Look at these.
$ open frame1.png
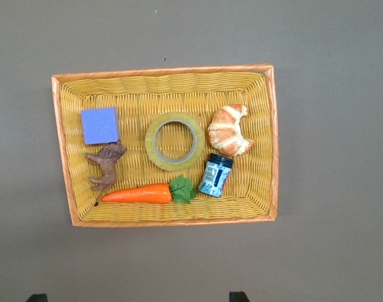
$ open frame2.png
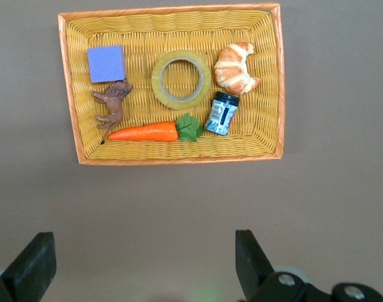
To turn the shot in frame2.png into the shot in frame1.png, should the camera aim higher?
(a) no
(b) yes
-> b
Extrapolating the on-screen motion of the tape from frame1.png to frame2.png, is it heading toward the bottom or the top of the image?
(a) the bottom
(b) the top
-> b
